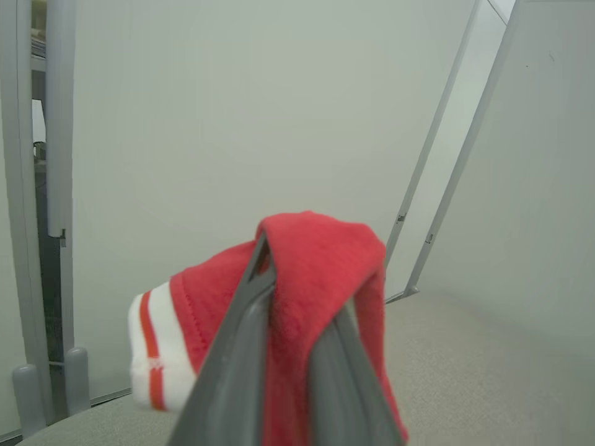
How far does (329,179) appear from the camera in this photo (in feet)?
2.740

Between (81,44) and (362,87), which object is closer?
(81,44)

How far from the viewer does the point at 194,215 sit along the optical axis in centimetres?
61.6

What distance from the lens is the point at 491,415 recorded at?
0.517 metres

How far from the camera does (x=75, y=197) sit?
1.530 ft

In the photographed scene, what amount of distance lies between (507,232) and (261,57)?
0.816 meters

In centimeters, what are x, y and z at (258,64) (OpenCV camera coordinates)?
(-7.3, -29.8, 56.2)

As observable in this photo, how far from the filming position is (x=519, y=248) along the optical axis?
33.56 inches

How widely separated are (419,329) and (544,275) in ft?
1.308

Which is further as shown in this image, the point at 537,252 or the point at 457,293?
the point at 457,293

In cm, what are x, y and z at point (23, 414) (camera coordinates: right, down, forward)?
(-52.5, 36.8, 54.1)

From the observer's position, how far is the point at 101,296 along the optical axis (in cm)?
56.5

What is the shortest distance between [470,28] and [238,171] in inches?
33.34

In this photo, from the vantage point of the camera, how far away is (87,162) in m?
0.456

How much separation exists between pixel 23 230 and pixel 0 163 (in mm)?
106

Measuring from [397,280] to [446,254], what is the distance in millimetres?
240

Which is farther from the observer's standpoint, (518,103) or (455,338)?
(518,103)

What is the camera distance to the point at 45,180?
1.417 ft

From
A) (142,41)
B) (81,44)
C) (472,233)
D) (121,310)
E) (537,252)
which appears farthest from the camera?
(472,233)

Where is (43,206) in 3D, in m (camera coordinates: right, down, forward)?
(-0.389, -0.025, 0.443)

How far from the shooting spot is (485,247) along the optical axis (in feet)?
3.047

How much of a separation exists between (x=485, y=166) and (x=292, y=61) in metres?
0.674

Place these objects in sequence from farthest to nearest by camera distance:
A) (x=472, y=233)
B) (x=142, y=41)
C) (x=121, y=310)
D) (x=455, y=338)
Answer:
(x=472, y=233) > (x=455, y=338) > (x=121, y=310) > (x=142, y=41)
